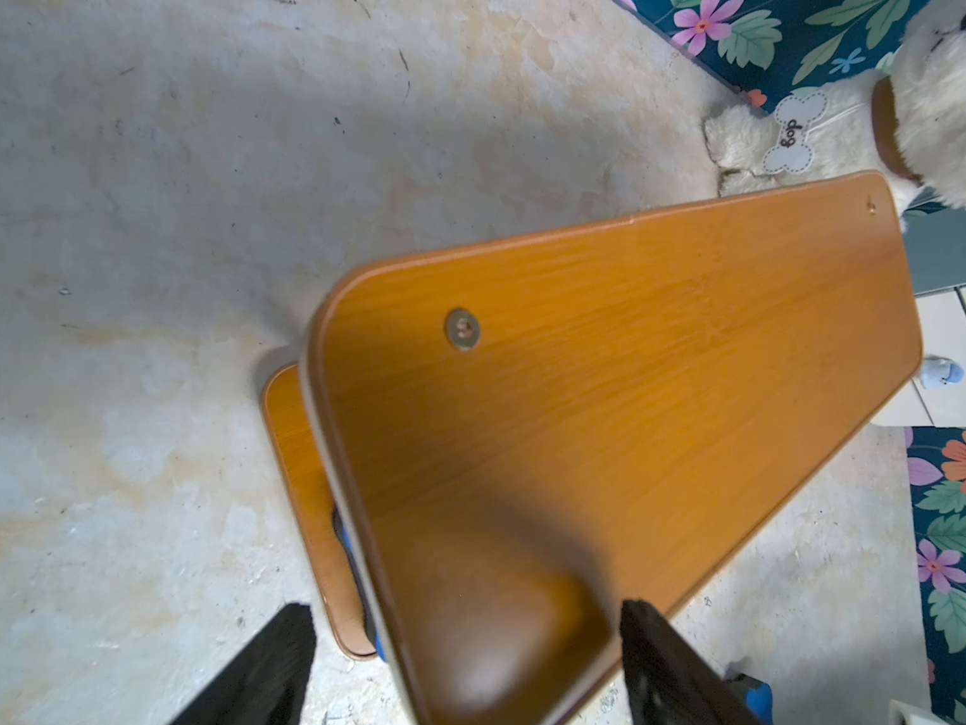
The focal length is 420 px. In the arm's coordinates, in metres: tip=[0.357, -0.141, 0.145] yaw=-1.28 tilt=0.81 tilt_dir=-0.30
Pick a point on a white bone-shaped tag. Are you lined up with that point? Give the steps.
White bone-shaped tag: pixel (792, 156)
Spot straight below the gripper: (475, 622)
Gap right in the picture ~ 0.337 m
Gap up in the picture ~ 0.265 m
Picture right, in the arm's axes = (cos(yaw), sin(yaw)) = (cos(-1.28), sin(-1.28)) = (0.287, -0.958)
Picture up, in the arm's axes = (-sin(yaw), cos(yaw)) = (0.958, 0.287)
Move = gap right * picture right + gap up * picture up = 0.337 * (0.287, -0.958) + 0.265 * (0.958, 0.287) = (0.351, -0.247) m
New position = tip + move = (0.357, -0.141) + (0.351, -0.247) = (0.708, -0.388) m
Length of the move = sqrt(0.351**2 + (-0.247)**2) = 0.429 m
Lined up (within 0.02 m)? 0.429 >= 0.02, so no
